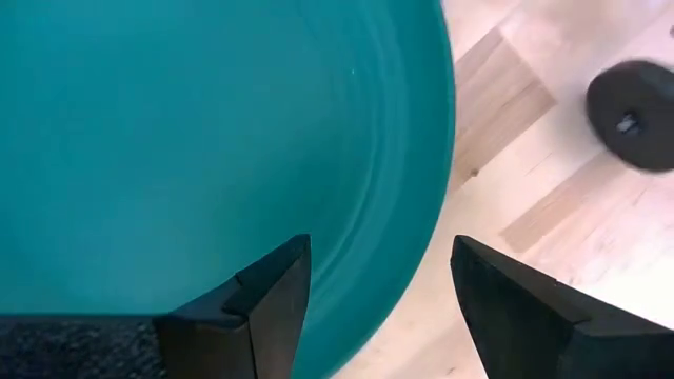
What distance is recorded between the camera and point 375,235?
6.22 inches

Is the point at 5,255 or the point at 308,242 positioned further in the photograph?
the point at 5,255

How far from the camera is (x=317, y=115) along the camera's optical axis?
15.6 centimetres

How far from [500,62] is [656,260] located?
0.121 meters

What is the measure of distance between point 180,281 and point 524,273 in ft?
0.502

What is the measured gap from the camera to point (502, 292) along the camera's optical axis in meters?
0.075

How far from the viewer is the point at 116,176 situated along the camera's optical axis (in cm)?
16.2

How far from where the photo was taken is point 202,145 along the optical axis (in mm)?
160

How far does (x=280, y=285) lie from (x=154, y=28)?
0.143 metres

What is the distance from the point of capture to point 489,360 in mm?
82

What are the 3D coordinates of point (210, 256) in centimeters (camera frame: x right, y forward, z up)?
(-6.3, 16.6, -3.1)

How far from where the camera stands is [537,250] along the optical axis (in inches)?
6.43

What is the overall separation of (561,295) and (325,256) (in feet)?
0.359

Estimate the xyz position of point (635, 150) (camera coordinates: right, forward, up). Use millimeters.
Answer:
(122, 139, 18)

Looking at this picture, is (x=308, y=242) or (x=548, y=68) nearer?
(x=308, y=242)

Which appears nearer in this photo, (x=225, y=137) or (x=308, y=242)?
(x=308, y=242)

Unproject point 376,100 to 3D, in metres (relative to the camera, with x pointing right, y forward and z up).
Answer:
(0.016, 0.153, 0.042)

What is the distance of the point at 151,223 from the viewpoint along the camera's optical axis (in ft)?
0.539

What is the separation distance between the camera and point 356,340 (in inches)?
6.17

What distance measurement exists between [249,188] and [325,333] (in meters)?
0.077

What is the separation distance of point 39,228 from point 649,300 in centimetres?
29.8
